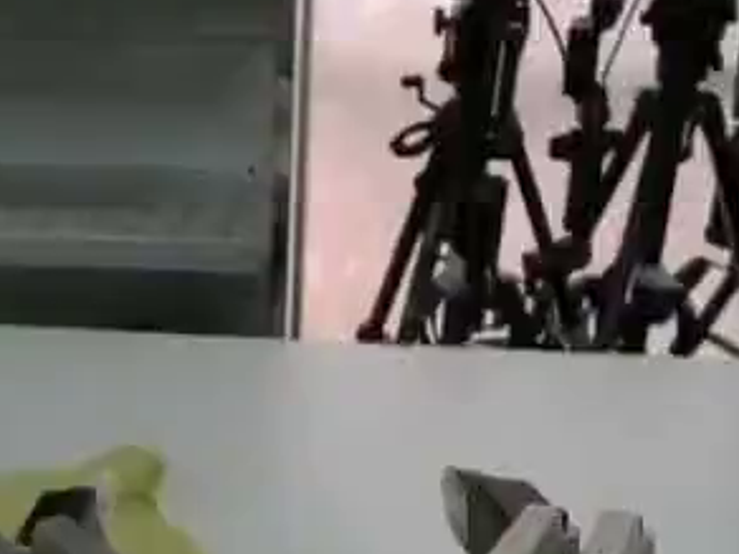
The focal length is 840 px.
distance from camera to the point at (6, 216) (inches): 41.7
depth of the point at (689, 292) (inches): 49.0
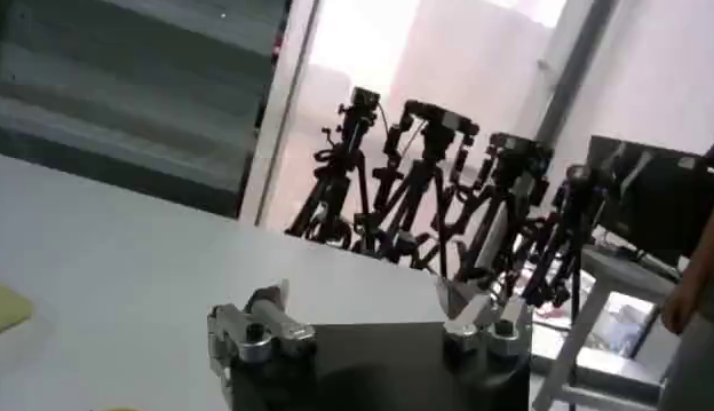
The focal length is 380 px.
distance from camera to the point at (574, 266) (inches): 47.5
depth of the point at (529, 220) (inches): 44.5
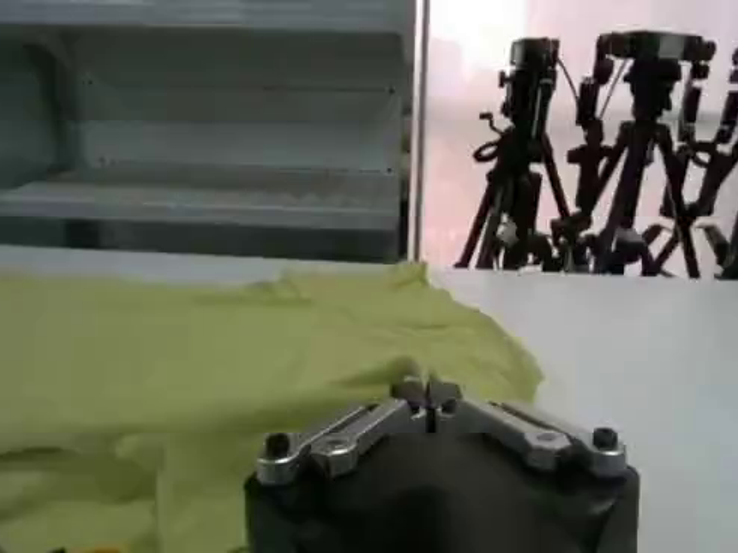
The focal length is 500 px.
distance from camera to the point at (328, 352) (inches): 15.2
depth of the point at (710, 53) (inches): 39.7
